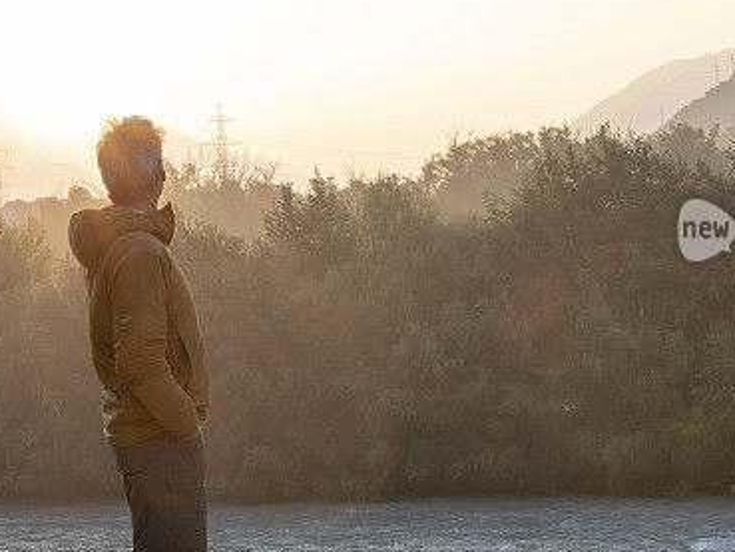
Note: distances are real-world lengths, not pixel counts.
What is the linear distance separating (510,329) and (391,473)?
5.59 m

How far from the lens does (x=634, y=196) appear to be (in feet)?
140

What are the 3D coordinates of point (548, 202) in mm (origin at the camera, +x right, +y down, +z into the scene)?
(5810, -2372, 43257)

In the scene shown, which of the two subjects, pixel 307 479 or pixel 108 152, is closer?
pixel 108 152

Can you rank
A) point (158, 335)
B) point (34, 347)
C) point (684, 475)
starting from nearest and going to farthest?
1. point (158, 335)
2. point (684, 475)
3. point (34, 347)

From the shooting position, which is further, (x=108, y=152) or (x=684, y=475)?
(x=684, y=475)

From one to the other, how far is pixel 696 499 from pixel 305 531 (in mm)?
10627

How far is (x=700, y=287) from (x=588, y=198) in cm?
487

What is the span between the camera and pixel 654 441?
3768cm

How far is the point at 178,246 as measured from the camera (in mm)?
45489

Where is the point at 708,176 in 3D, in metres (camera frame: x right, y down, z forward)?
(10.58, -3.10, 42.02)

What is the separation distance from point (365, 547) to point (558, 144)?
20.2 meters

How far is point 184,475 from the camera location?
24.9ft

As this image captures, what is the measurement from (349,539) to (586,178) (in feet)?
52.4

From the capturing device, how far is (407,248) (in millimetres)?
43562

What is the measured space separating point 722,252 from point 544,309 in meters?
5.57

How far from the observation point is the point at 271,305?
43.6 meters

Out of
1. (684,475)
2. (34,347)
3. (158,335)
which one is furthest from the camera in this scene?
(34,347)

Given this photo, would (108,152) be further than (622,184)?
No

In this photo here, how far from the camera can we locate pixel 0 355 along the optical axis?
4436 centimetres

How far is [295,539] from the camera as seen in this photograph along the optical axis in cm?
3295

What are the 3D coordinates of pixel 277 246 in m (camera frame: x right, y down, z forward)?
(-3.08, -1.03, 45.95)

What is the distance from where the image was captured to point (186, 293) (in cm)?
759
